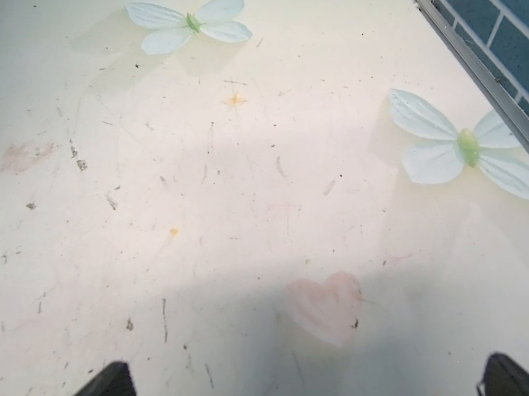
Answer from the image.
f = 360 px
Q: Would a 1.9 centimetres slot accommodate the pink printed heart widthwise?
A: no
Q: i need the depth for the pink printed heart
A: approx. 16.8 centimetres
